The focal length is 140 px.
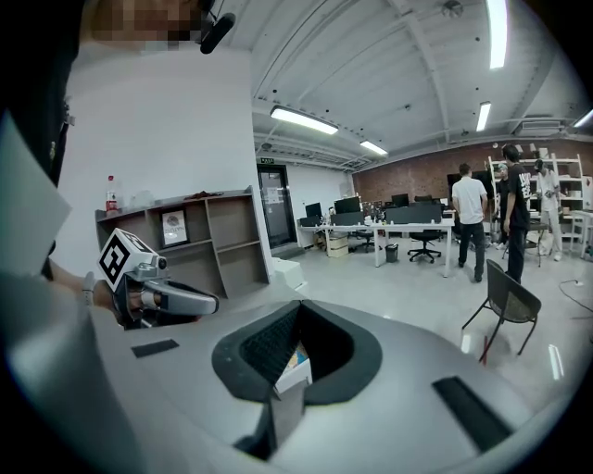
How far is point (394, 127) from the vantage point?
243.1cm

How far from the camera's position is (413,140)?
289.0 centimetres

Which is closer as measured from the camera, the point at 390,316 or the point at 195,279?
the point at 195,279

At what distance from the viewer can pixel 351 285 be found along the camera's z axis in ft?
6.322

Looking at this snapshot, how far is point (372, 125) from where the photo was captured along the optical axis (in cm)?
246.8

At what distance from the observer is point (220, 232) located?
2.515 feet

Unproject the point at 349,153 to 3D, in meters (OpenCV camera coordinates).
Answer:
(1.513, -2.448, 3.845)

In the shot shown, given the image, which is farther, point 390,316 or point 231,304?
point 390,316

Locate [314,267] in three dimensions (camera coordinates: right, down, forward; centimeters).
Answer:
(29.6, 71.5, 287.5)

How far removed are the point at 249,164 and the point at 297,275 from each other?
4.151 feet

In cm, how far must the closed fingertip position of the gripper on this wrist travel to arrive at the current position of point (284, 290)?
68.8

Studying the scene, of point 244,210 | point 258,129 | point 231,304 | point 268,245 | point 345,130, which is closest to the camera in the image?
point 231,304

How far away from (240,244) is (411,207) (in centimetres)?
218.9

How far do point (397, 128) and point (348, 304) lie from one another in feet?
12.644

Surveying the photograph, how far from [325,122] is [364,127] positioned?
1.457m

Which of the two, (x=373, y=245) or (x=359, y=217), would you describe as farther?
(x=373, y=245)

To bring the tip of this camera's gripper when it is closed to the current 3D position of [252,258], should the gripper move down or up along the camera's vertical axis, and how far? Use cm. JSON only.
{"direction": "down", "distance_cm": 11.1}

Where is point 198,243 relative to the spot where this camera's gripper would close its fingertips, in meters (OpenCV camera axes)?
(-0.512, -0.001, 0.519)

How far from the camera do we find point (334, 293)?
1.822 m

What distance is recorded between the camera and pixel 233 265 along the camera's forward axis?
0.806 m

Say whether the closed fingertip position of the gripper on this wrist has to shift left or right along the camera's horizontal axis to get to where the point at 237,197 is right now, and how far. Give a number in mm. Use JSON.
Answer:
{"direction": "left", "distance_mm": 353}

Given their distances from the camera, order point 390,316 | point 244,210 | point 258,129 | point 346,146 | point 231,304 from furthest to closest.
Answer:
1. point 346,146
2. point 258,129
3. point 390,316
4. point 244,210
5. point 231,304

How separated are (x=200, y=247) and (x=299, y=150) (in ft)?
12.329

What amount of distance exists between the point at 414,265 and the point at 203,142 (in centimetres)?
313.1

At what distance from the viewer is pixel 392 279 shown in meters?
1.817

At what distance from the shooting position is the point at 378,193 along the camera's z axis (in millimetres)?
4650

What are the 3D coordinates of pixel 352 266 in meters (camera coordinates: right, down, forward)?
(1.007, 0.644, 2.583)
